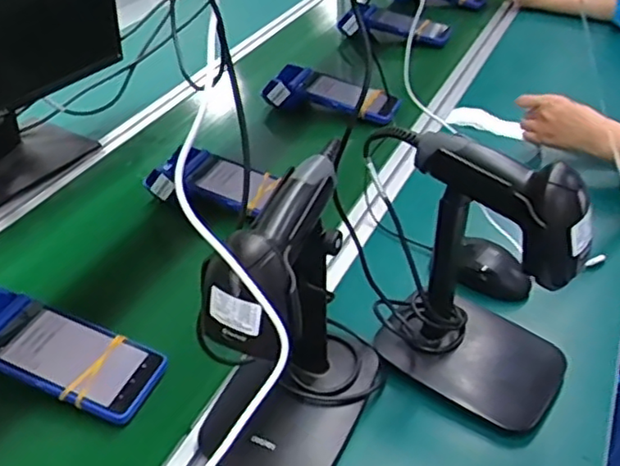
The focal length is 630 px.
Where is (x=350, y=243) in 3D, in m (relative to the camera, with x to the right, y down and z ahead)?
(0.039, 0.010, 0.604)

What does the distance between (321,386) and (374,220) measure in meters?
0.285

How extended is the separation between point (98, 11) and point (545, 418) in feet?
2.838

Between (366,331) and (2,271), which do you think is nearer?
(366,331)

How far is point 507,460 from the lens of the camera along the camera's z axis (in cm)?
54.6

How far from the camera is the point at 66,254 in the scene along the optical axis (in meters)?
1.036

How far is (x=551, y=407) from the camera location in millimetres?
570

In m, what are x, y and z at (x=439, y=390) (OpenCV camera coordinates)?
(0.120, 0.147, 0.587)

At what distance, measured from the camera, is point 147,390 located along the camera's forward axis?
0.597 metres

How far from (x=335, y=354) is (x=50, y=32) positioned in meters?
0.738

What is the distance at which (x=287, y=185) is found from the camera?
463 millimetres

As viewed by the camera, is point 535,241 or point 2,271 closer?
point 535,241

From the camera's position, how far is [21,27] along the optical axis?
39.25 inches

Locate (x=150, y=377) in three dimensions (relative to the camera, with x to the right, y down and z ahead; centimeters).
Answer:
(-15.3, 13.9, 60.5)

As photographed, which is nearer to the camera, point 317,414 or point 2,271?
point 317,414

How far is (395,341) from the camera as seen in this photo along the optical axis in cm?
61.1

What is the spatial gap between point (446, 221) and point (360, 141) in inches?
19.42

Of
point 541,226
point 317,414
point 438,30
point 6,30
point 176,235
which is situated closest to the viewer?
point 541,226

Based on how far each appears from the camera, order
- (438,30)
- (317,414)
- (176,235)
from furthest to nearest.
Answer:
(438,30) > (176,235) > (317,414)

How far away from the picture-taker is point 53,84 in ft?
3.391

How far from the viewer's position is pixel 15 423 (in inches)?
35.28

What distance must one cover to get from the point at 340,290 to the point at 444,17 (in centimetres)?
95.0

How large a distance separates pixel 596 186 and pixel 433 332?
41.9cm
